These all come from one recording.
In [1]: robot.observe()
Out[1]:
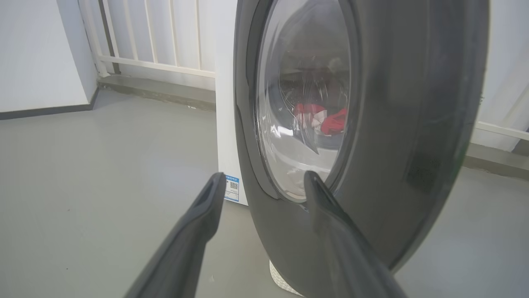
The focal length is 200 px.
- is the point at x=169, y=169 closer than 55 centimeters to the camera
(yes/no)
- no
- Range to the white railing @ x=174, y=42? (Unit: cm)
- approximately 132.7 centimeters
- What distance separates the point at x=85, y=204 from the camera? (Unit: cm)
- approximately 68.3 centimeters
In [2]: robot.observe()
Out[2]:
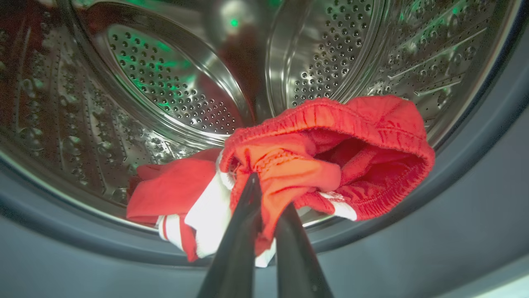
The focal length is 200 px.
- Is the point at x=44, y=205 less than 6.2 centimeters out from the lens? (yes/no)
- no
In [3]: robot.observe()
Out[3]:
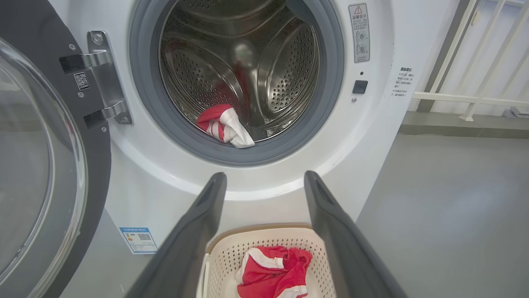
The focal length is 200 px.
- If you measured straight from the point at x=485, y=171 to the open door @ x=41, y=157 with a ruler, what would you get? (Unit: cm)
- approximately 159.0 centimeters
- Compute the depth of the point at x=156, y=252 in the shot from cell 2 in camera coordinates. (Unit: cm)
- approximately 17.1 centimeters
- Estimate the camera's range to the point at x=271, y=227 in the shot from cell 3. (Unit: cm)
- approximately 49.0 centimeters
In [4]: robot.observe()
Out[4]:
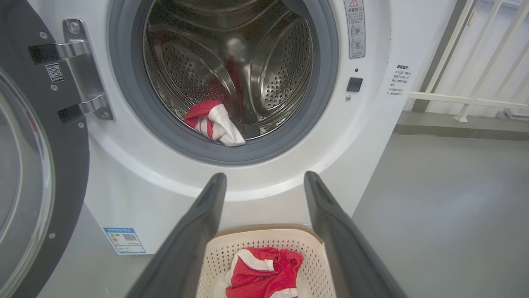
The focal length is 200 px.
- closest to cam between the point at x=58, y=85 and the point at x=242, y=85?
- the point at x=58, y=85
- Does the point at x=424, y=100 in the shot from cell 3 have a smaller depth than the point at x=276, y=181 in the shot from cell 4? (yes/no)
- no
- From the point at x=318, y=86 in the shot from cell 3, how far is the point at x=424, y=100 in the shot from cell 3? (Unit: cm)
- approximately 160.7 centimeters
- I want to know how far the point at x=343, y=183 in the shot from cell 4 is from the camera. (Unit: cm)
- approximately 42.9 centimeters
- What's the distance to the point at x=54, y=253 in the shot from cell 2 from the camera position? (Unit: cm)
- approximately 13.6 centimeters
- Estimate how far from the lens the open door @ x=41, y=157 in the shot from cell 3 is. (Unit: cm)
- approximately 21.2 centimeters
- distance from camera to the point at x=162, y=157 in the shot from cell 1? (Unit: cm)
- approximately 96.2 centimeters
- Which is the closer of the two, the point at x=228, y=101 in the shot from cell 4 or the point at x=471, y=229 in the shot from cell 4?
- the point at x=228, y=101 in the shot from cell 4
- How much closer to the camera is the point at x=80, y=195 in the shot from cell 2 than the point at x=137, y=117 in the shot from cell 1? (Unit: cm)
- 113.5 centimeters
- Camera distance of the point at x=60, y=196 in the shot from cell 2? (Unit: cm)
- approximately 16.2 centimeters
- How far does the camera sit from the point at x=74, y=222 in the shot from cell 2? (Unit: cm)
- approximately 15.8 centimeters
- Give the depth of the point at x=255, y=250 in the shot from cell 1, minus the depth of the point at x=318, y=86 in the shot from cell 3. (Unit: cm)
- 25.6 centimeters
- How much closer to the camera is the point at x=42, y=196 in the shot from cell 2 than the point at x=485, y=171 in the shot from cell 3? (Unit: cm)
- 83.5 centimeters
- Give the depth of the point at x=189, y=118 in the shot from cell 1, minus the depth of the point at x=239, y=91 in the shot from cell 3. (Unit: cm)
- 93.8 centimeters
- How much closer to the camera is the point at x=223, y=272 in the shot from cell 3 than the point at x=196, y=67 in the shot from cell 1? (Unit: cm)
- 92.5 centimeters
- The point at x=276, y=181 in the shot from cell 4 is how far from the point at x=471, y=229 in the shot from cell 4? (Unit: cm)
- approximately 79.4 centimeters
